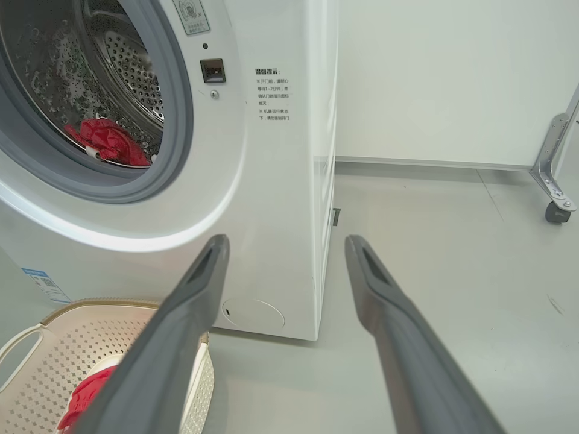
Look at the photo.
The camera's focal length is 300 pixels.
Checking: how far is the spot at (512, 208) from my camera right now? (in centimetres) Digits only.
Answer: 85.0
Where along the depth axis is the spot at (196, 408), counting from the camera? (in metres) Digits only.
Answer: 0.364
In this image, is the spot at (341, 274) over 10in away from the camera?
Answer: Yes
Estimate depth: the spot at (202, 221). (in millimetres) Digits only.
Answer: 398
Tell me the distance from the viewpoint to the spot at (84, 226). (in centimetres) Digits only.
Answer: 45.2
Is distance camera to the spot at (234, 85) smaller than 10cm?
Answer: No
